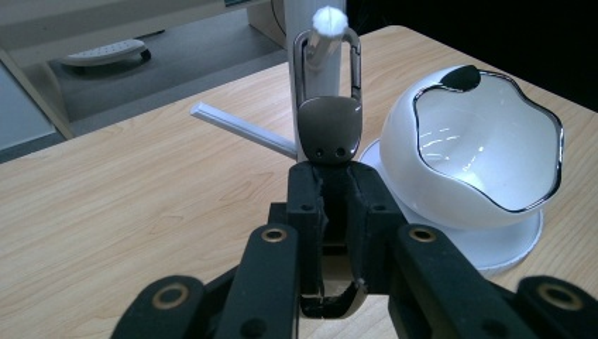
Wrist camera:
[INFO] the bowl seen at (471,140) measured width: 14 cm
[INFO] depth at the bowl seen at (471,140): 28 cm
